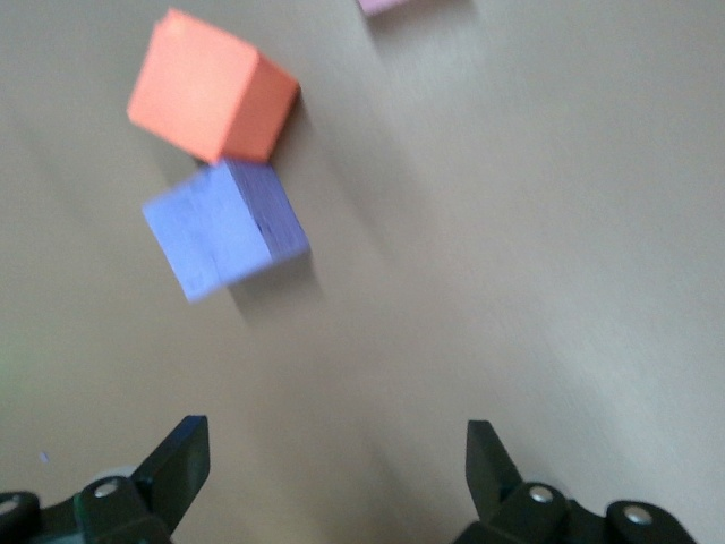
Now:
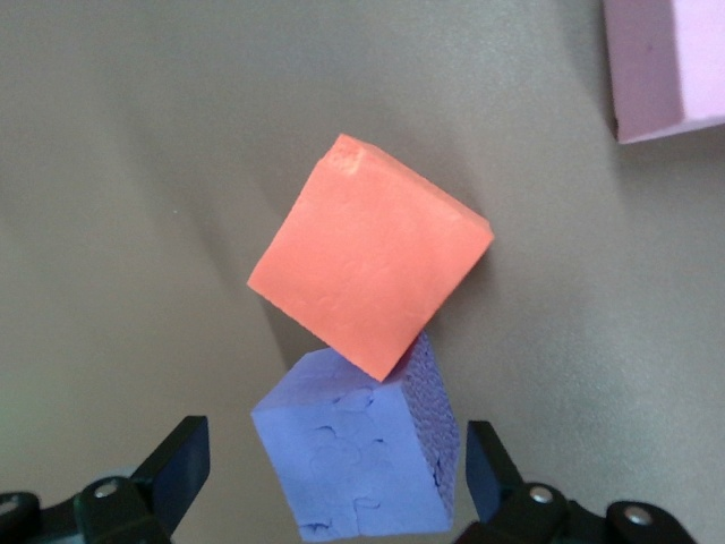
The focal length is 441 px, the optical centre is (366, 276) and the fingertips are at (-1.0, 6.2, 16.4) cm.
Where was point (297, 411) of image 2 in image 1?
[170, 199]
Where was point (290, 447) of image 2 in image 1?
[168, 225]
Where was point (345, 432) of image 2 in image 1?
[199, 204]
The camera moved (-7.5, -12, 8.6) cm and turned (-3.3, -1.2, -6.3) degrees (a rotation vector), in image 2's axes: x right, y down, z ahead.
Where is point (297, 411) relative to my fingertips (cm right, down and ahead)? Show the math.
In image 1: (170, 199)
Lens distortion: small
Without the rotation = (170, 199) rotated by (3.3, 1.2, 6.3) degrees = (189, 153)
Disparity in y = 153 − 411 = -258 px
Pixels from centre = 153 − 276 = -123 px
Depth = (focal length × move down − pixels from centre × move ahead) ÷ disparity = (441 × (-12) − (-123) × 8.6) ÷ (-258) = (-5292 − (-1057.8)) ÷ (-258) = -4234.2 ÷ (-258) = 16.4 cm
Right of the camera = (x − centre x) × depth ÷ focal length = (297 − 366) × 16.4 ÷ 441 = -2.6 cm
Down from the camera = (y − centre y) × depth ÷ focal length = (411 − 276) × 16.4 ÷ 441 = 5.0 cm
From the fingertips = (right, down, depth) − fingertips = (-2.6, 5.0, 16.4) − (-1.0, 6.2, 16.4) = (-1.6, -1.2, 0.0) cm
Would the fingertips close on that exact spot? maybe
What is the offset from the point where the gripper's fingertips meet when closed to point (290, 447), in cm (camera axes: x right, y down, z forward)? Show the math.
In image 1: (168, 225)
Lens distortion: small
Without the rotation = (168, 225) rotated by (3.3, 1.2, 6.3) degrees = (185, 179)
Disparity in y = 179 − 447 = -268 px
Pixels from centre = 179 − 276 = -97 px
Depth = (focal length × move down − pixels from centre × move ahead) ÷ disparity = (441 × (-12) − (-97) × 8.6) ÷ (-268) = (-5292 − (-834.2)) ÷ (-268) = -4457.8 ÷ (-268) = 16.6 cm
Right of the camera = (x − centre x) × depth ÷ focal length = (290 − 366) × 16.6 ÷ 441 = -2.9 cm
Down from the camera = (y − centre y) × depth ÷ focal length = (447 − 276) × 16.6 ÷ 441 = 6.4 cm
From the fingertips = (right, down, depth) − fingertips = (-2.9, 6.4, 16.6) − (-1.0, 6.2, 16.4) = (-1.9, 0.2, 0.2) cm
Would the fingertips close on that exact spot? yes
